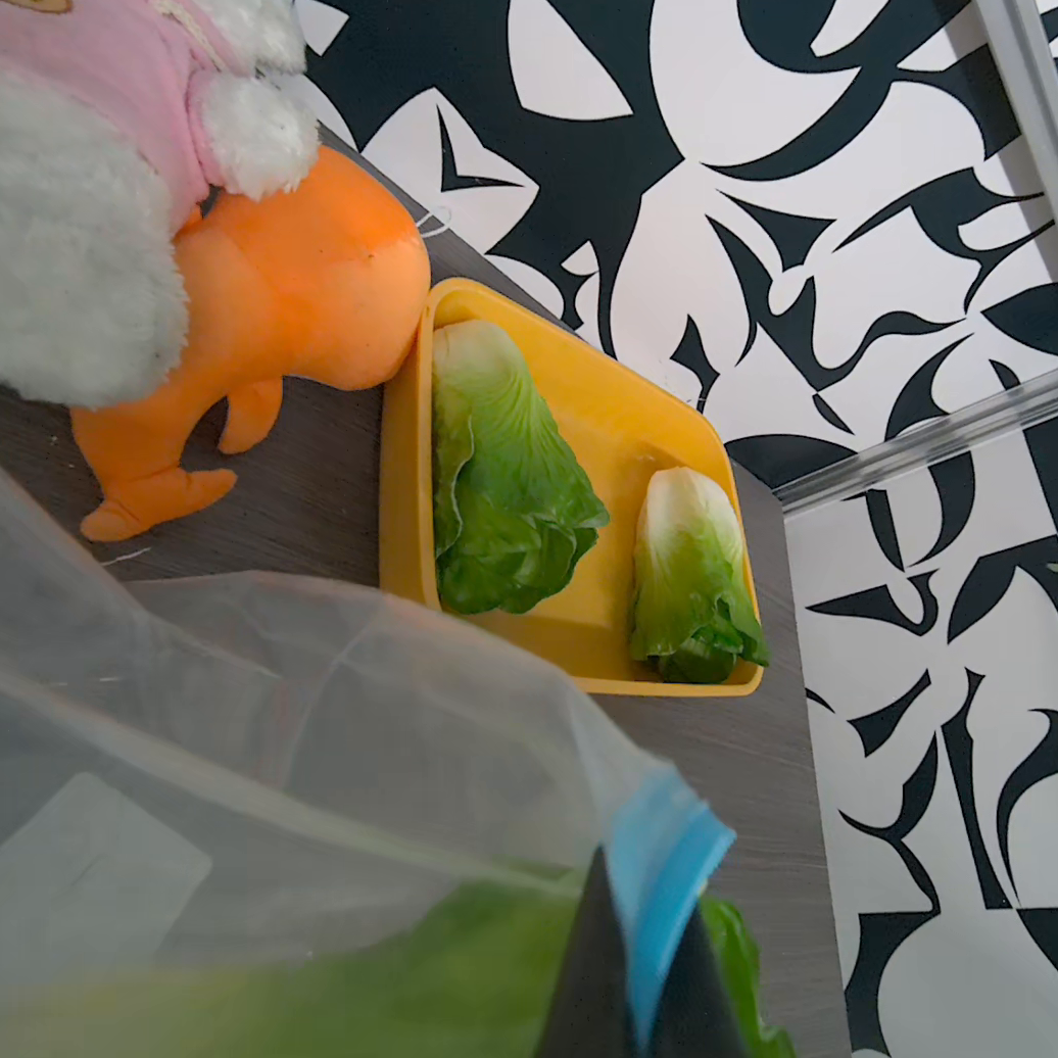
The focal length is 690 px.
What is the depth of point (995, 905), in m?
0.65
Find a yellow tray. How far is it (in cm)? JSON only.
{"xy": [630, 431], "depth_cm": 61.9}
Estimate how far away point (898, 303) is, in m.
0.68
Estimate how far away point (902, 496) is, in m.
0.86
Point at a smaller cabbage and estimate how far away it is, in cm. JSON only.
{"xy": [699, 631], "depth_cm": 50.7}
